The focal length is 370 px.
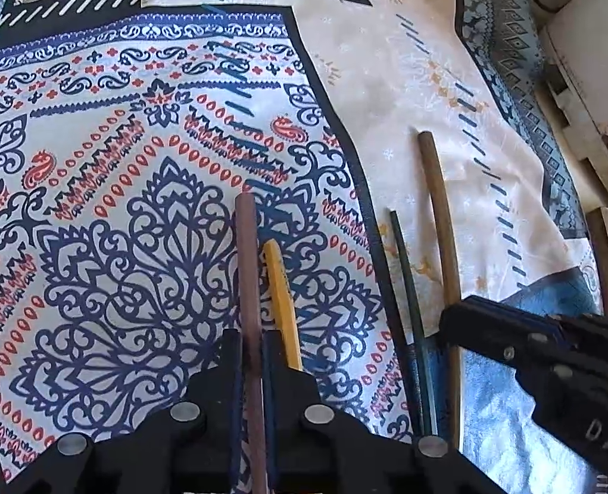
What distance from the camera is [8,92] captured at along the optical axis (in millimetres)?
114

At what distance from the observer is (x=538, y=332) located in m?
0.115

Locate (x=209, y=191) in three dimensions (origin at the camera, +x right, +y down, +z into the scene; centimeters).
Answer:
(-3.6, -2.2, 13.7)

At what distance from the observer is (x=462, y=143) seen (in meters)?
0.202

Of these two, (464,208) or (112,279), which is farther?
(464,208)

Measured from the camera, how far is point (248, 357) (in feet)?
0.407

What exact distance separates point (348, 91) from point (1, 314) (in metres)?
0.187

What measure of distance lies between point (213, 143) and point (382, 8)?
0.599 feet

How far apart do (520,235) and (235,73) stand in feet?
0.620

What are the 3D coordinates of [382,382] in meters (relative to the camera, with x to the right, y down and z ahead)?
(0.034, 0.056, 0.143)

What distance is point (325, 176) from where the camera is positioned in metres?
0.156

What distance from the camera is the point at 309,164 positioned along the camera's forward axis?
0.507 feet

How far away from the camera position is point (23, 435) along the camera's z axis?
87 millimetres

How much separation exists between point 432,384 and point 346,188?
96 millimetres

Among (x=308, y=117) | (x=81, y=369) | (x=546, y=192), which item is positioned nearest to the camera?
(x=81, y=369)

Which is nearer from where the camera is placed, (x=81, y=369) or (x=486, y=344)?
(x=81, y=369)

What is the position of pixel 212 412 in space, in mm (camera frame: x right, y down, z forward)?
(-21, 39, 78)

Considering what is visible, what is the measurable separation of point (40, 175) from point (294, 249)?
0.106 m

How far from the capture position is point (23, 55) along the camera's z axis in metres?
0.121

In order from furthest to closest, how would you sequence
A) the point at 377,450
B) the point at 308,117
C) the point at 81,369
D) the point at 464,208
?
the point at 464,208 → the point at 308,117 → the point at 81,369 → the point at 377,450

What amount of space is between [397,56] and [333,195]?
11.9 centimetres

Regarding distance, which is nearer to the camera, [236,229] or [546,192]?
[236,229]

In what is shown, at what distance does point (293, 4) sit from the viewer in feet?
0.596
